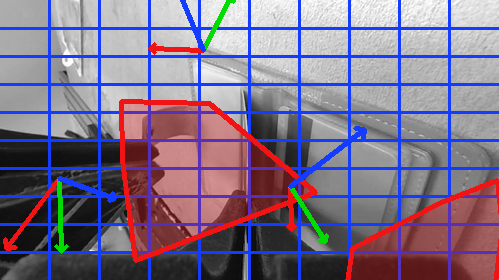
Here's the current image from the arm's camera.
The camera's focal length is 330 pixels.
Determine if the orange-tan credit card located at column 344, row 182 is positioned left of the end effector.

no

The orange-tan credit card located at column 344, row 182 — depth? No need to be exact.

That's 5 inches.

